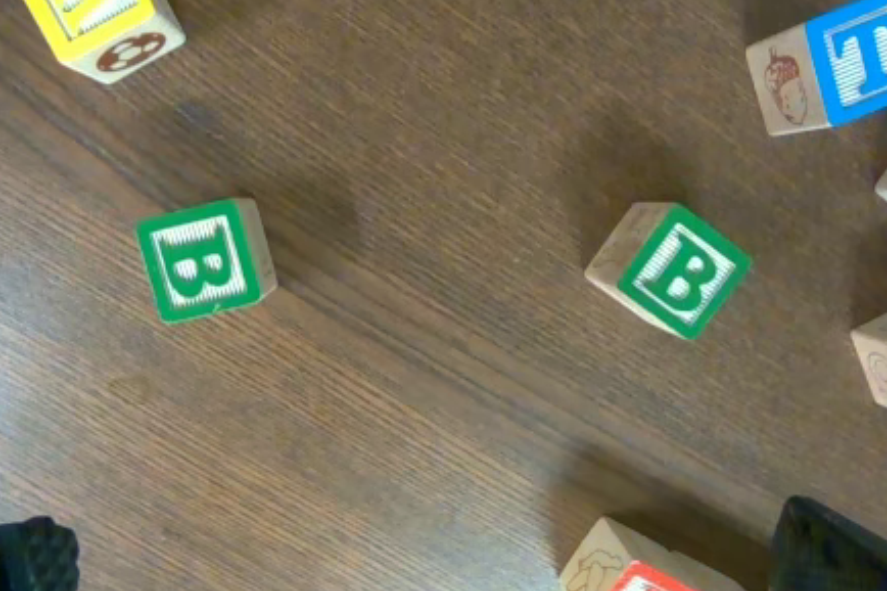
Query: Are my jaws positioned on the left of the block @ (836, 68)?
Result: Yes
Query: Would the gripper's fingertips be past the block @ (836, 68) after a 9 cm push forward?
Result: No
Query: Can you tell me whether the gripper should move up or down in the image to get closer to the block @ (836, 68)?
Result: Up
